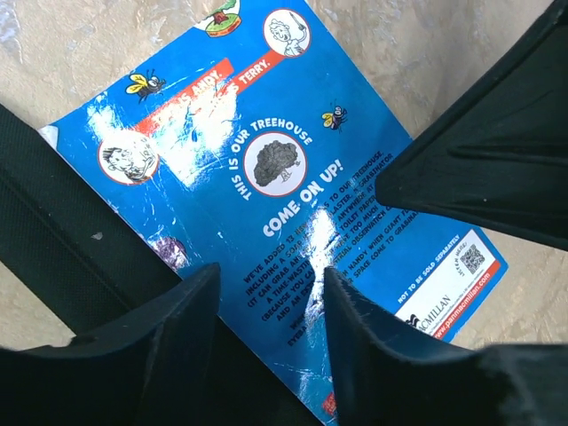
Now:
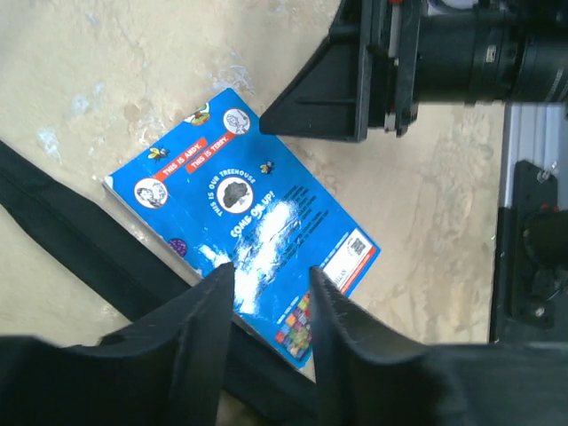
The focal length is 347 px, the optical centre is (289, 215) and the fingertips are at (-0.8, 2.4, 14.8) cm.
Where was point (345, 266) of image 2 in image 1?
[449, 291]
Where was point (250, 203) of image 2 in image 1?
[301, 180]
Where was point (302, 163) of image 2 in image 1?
[393, 114]
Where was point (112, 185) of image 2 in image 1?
[55, 144]
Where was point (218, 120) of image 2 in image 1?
[255, 29]
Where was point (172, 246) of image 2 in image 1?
[161, 250]
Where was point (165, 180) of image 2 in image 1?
[155, 134]
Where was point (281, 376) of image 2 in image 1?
out of view
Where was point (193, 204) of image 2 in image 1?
[201, 178]
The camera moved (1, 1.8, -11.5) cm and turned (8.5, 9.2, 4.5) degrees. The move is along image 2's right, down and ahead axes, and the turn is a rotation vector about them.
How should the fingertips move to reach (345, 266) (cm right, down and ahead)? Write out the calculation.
Same point in image 1: (449, 291)
Lens distortion: small
Without the rotation = (449, 291) rotated by (-8.5, -9.2, -4.5) degrees = (398, 330)
Shift in y = 330 - 266 = 64 px
Pixels from centre = 330 - 215 = 115 px
Depth = (focal length · move down - pixels from centre · move ahead) / shift = (347 · 1.8 - 115 · (-11.5)) / 64 = (624.6 - (-1322.5)) / 64 = 1947.1 / 64 = 30.4 cm
Right of the camera = (x - centre x) · depth / focal length = (345 - 289) · 30.4 / 347 = 4.9 cm
Down from the camera = (y - centre y) · depth / focal length = (266 - 215) · 30.4 / 347 = 4.5 cm
Offset = (right, down, depth) - fingertips = (4.9, 4.5, 30.4) - (-0.8, 2.4, 14.8) = (5.7, 2.1, 15.6) cm
Is that point where the fingertips would close? no
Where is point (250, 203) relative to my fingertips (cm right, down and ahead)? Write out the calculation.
Same point in image 1: (301, 180)
Lens distortion: small
Without the rotation = (301, 180) rotated by (-8.5, -9.2, -4.5) degrees = (244, 233)
Shift in y = 233 - 203 = 30 px
Pixels from centre = 233 - 215 = 18 px
Depth = (focal length · move down - pixels from centre · move ahead) / shift = (347 · 1.8 - 18 · (-11.5)) / 30 = (624.6 - (-207)) / 30 = 831.6 / 30 = 27.7 cm
Right of the camera = (x - centre x) · depth / focal length = (250 - 289) · 27.7 / 347 = -3.1 cm
Down from the camera = (y - centre y) · depth / focal length = (203 - 215) · 27.7 / 347 = -1.0 cm
Offset = (right, down, depth) - fingertips = (-3.1, -1.0, 27.7) - (-0.8, 2.4, 14.8) = (-2.3, -3.4, 12.9) cm
Is that point where the fingertips would close? no
